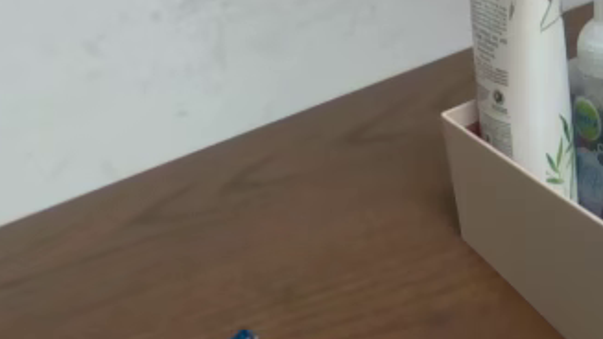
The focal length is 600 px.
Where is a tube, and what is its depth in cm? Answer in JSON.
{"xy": [520, 54], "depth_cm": 29.1}
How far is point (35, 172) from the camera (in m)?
0.593
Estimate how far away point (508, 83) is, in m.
0.304
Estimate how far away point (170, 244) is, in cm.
48.7
